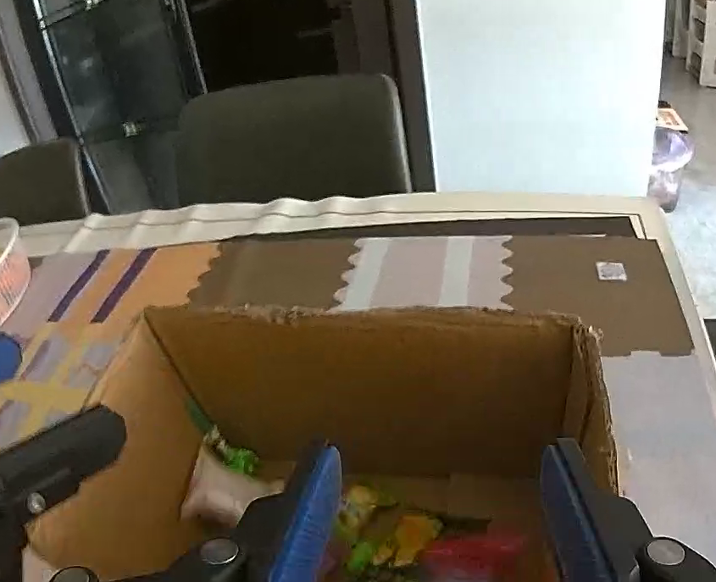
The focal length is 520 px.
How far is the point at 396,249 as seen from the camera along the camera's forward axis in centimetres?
54.0

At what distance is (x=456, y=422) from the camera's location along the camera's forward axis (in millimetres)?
273

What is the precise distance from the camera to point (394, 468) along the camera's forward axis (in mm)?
323

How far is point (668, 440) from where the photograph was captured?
1.002 ft

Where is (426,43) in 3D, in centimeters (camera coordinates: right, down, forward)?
(15.2, -61.7, 119.0)

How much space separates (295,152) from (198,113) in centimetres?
18.5

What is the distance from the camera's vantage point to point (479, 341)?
228 mm

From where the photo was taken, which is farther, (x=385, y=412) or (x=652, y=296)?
(x=652, y=296)

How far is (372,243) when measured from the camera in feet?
1.818

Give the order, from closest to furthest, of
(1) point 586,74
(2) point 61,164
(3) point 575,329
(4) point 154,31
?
(3) point 575,329 → (2) point 61,164 → (1) point 586,74 → (4) point 154,31

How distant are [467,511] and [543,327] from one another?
0.143 metres

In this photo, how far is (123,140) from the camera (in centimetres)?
179.5

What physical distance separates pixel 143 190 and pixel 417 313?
6.470 ft

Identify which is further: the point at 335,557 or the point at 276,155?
the point at 276,155

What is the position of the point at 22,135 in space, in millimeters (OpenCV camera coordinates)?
(-1397, -630, 1751)

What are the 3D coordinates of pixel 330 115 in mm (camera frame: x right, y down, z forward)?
(-43, -246, 708)

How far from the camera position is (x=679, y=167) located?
5.060 feet

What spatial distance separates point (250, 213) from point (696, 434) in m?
0.552

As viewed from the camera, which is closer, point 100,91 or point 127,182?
point 100,91

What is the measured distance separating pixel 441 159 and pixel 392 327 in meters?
1.229

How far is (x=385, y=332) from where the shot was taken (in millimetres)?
239

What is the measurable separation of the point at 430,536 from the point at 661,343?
0.252m

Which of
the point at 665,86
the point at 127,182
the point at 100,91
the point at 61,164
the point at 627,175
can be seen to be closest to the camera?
the point at 61,164
